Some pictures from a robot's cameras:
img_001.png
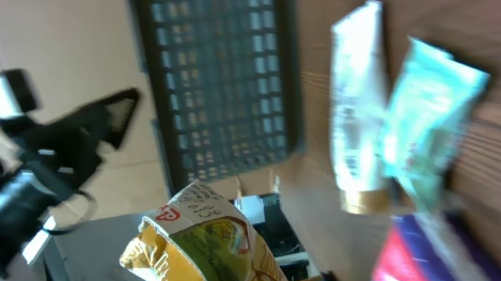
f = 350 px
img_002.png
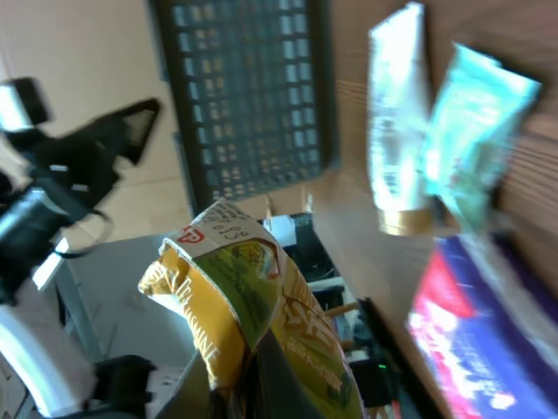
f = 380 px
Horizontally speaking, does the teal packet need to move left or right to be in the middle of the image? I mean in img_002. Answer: Left
